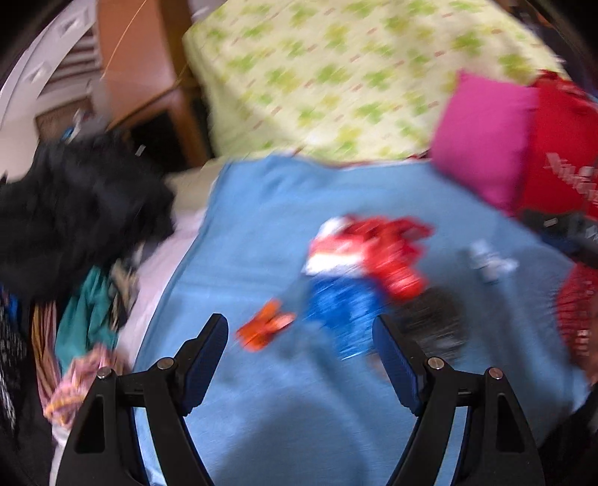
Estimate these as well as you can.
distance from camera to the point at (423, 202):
435 mm.
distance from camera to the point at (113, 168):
435 mm.
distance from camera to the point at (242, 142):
893 mm.
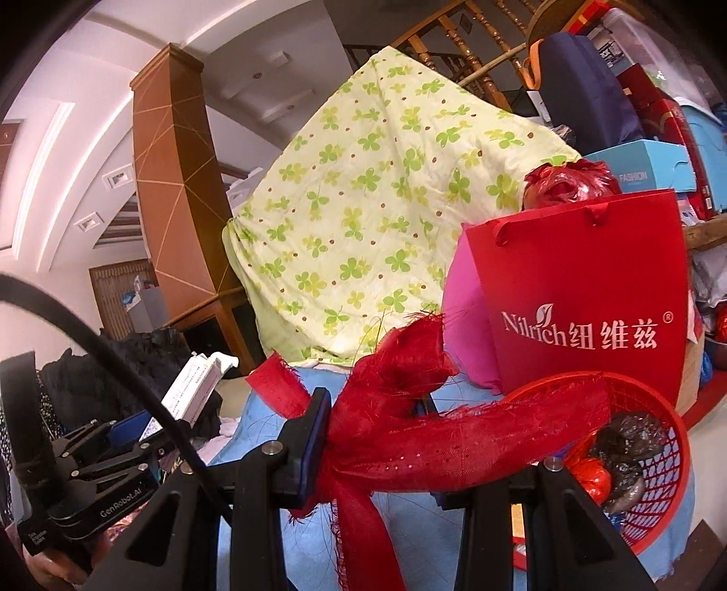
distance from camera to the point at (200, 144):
1115 mm.
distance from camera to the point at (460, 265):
663 mm.
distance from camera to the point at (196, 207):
1057 mm.
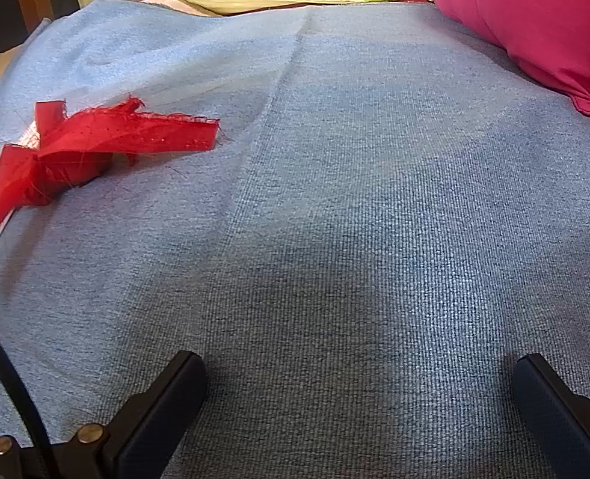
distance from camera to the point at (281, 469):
93 mm.
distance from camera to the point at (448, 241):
136 mm.
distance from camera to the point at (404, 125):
193 mm.
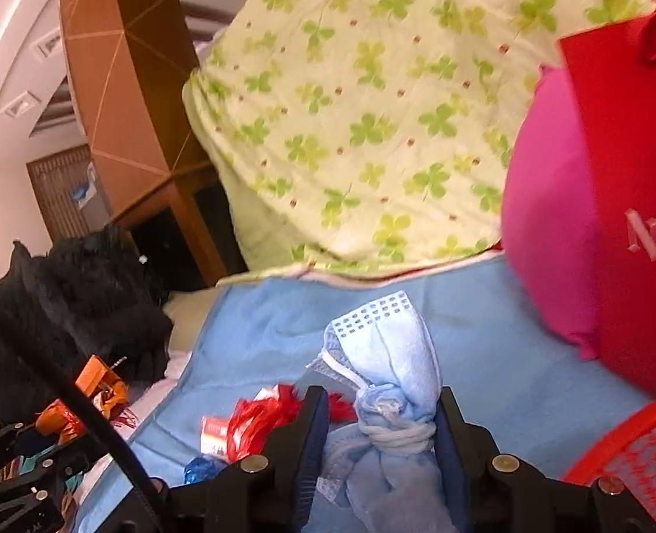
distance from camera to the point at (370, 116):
914 mm.
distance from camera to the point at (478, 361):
389 mm.
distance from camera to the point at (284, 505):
65 mm.
